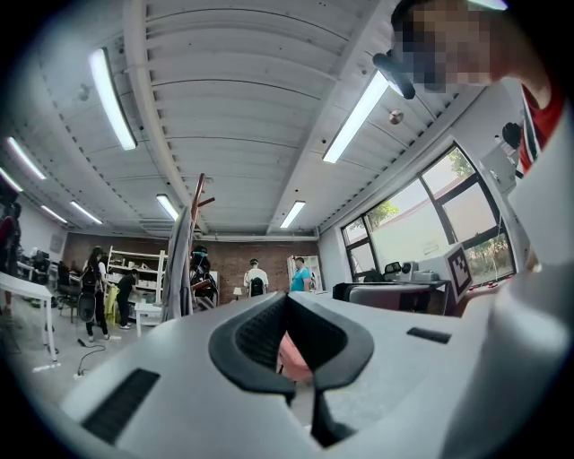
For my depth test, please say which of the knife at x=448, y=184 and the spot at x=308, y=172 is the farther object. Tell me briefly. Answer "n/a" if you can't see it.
n/a

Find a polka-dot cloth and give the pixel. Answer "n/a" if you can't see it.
n/a

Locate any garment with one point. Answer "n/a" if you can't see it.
x=178, y=270

